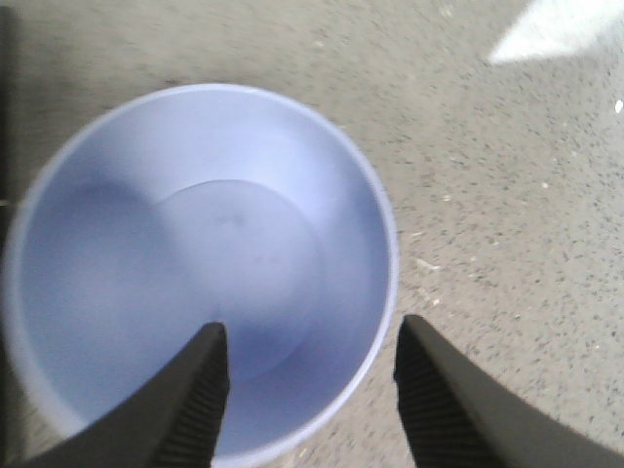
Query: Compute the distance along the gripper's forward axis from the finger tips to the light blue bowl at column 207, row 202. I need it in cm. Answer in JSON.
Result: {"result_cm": 14.9}
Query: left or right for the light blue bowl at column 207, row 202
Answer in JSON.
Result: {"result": "left"}
